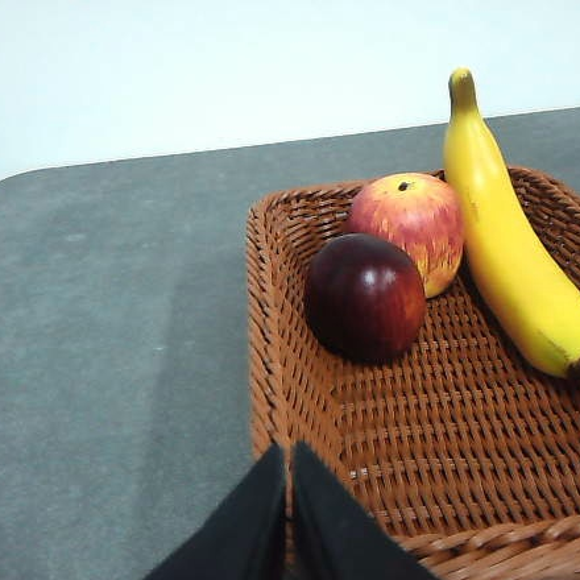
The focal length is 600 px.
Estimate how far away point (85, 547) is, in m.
0.247
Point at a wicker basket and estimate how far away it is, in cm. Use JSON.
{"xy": [492, 514], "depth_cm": 23.8}
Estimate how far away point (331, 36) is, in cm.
64.7
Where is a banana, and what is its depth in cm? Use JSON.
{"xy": [510, 245], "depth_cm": 32.4}
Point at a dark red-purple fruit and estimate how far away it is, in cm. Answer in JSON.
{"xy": [367, 298], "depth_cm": 29.3}
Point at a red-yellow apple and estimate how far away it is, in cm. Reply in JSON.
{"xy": [414, 223], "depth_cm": 32.9}
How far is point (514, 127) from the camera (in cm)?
67.7
